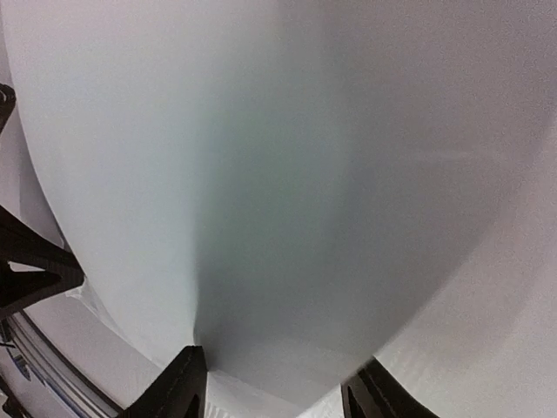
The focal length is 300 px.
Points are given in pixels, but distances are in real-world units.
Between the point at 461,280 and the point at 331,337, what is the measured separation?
5.6 cm

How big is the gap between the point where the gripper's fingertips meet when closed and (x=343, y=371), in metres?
0.038

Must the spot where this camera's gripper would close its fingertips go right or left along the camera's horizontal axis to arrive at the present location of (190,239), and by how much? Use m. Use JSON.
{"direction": "left", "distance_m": 0.039}

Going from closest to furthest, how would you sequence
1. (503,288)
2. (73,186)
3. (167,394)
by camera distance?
1. (167,394)
2. (503,288)
3. (73,186)

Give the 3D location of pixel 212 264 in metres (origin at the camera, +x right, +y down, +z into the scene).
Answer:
(-0.026, 0.024, 0.128)

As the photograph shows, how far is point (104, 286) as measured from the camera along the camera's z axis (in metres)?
0.166

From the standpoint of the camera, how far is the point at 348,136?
0.098 metres

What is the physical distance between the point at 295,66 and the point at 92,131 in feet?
0.375

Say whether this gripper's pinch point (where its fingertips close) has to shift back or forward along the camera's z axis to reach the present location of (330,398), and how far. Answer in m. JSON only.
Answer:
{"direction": "forward", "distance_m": 0.026}

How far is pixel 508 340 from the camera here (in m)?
0.088

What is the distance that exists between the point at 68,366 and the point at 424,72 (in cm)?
35.1

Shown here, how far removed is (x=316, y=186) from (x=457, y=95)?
6.0cm

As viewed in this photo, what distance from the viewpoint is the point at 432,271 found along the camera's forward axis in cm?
9.6

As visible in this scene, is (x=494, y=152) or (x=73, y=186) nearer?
(x=494, y=152)

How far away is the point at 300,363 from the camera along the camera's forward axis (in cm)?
12.1

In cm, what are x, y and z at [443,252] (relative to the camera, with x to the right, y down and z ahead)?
(6.1, 1.5, 9.4)

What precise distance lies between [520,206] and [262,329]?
0.378ft

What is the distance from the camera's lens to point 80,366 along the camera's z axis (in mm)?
216

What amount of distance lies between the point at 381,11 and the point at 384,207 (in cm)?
7.0

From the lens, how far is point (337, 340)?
0.366 feet

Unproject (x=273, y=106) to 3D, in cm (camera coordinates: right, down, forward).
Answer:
(0.1, -3.7, 10.5)

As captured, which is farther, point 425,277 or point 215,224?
point 215,224

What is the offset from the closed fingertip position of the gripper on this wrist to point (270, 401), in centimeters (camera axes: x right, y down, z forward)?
(-0.3, 4.7, 3.9)

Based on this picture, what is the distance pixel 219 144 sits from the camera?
0.376 feet

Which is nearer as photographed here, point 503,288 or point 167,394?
point 167,394

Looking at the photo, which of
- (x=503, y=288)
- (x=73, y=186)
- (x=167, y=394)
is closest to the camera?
(x=167, y=394)

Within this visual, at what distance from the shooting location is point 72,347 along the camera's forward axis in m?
0.211
